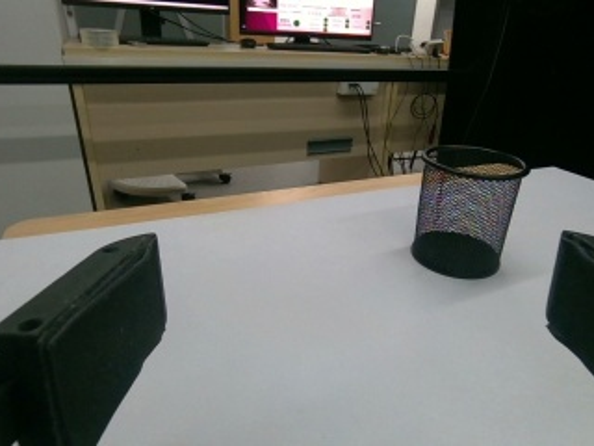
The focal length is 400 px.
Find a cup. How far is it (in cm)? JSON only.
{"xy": [472, 181], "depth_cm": 32.0}
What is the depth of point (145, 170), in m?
1.396
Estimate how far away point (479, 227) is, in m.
0.338
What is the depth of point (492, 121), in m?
1.465
